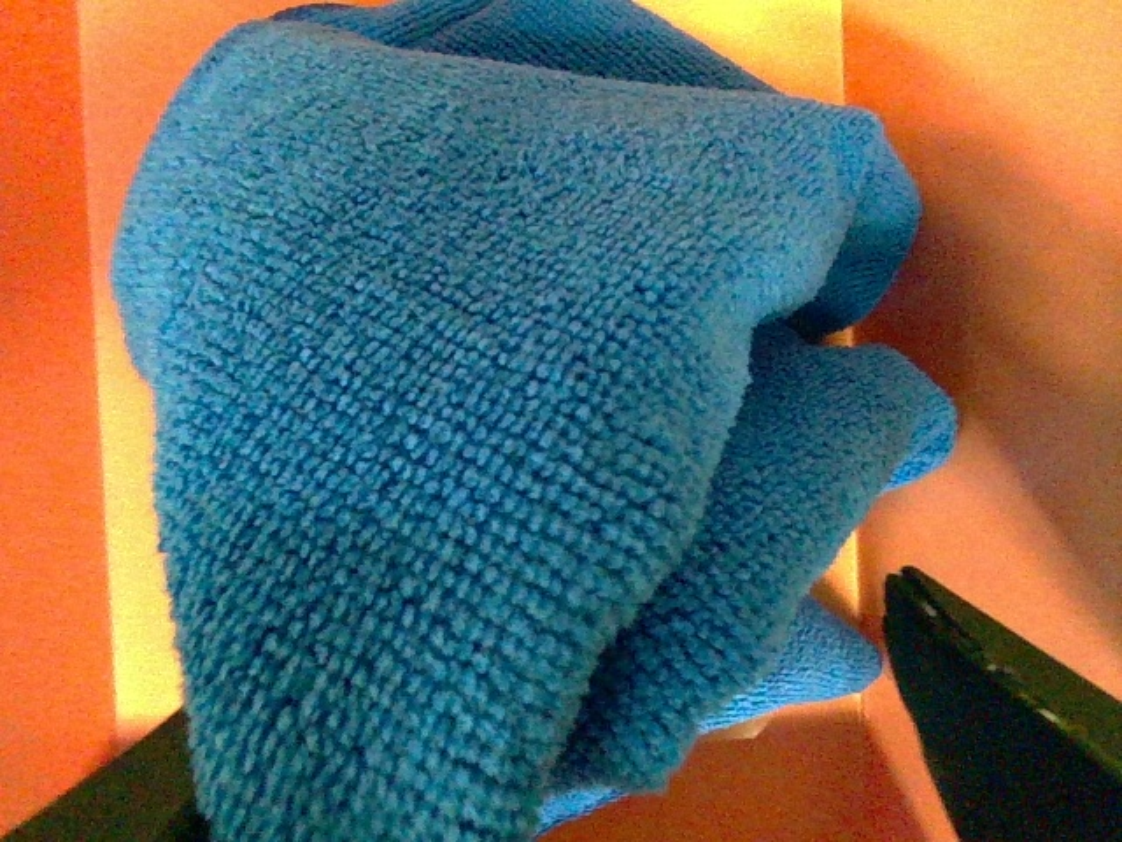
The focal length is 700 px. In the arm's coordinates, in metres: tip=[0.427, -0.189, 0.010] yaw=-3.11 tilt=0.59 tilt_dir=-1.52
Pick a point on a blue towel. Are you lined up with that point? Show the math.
Blue towel: at (474, 386)
Where the gripper would land: (616, 586)
Error right in the image ~ -0.016 m
Error up in the image ~ 0.024 m
Image right, in the arm's axes = (cos(yaw), sin(yaw)) = (cos(-3.11), sin(-3.11)) = (-1.000, -0.032)
Image up, in the arm's axes = (-sin(yaw), cos(yaw)) = (0.032, -1.000)
Move = error right * image right + error up * image up = -0.016 * (-1.000, -0.032) + 0.024 * (0.032, -1.000) = (0.017, -0.023) m
New position = tip + move = (0.427, -0.189) + (0.017, -0.023) = (0.444, -0.212) m
Distance to move = sqrt(0.017**2 + (-0.023)**2) = 0.029 m
Lined up (within 0.02 m)? 0.029 >= 0.02, so no
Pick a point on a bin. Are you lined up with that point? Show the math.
Bin: at (982, 211)
Where the gripper would land: (616, 586)
Error right in the image ~ 0.073 m
Error up in the image ~ 0.069 m
Image right, in the arm's axes = (cos(yaw), sin(yaw)) = (cos(-3.11), sin(-3.11)) = (-1.000, -0.032)
Image up, in the arm's axes = (-sin(yaw), cos(yaw)) = (0.032, -1.000)
Move = error right * image right + error up * image up = 0.073 * (-1.000, -0.032) + 0.069 * (0.032, -1.000) = (-0.071, -0.071) m
New position = tip + move = (0.427, -0.189) + (-0.071, -0.071) = (0.356, -0.260) m
Distance to move = sqrt((-0.071)**2 + (-0.071)**2) = 0.100 m
Lined up (within 0.02 m)? 0.100 >= 0.02, so no
